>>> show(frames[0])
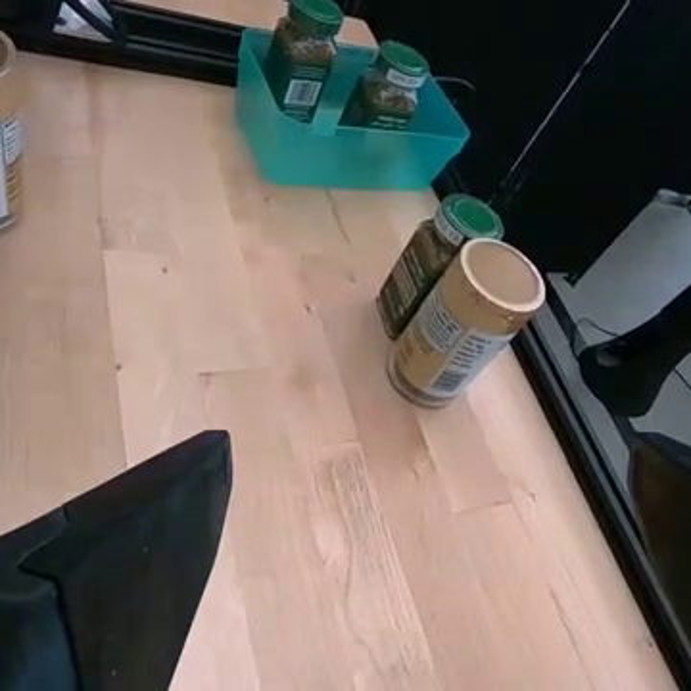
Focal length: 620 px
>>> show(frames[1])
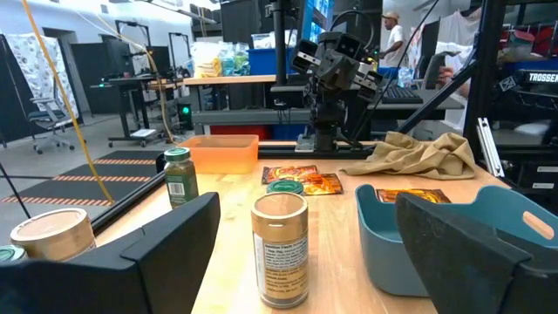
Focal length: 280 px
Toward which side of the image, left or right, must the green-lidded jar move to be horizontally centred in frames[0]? left
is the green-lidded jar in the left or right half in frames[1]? left
